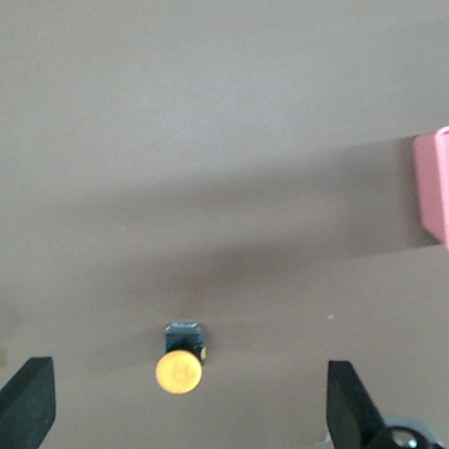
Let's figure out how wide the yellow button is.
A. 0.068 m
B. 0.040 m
B. 0.040 m

